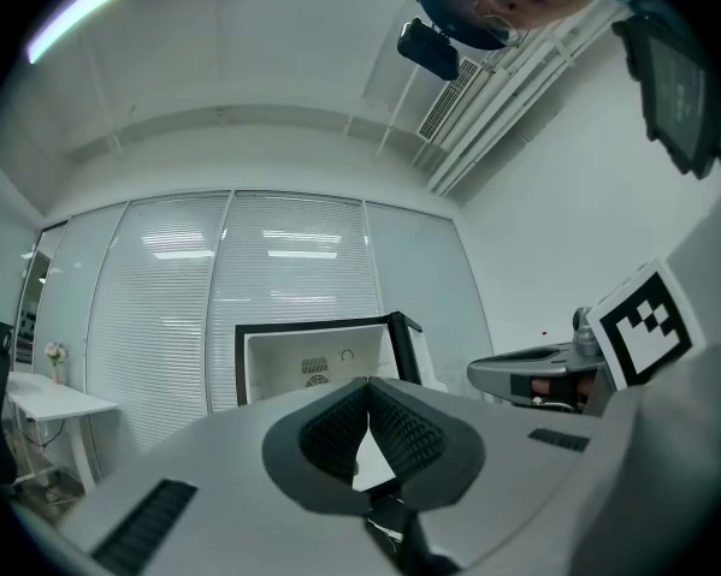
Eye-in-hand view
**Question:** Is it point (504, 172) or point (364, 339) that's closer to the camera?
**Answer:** point (364, 339)

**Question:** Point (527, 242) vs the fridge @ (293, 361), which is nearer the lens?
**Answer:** fridge @ (293, 361)

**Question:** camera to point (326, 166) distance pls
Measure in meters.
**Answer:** 1.52

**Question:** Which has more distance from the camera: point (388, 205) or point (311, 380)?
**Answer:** point (388, 205)

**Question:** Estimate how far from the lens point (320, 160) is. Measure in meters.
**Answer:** 1.53

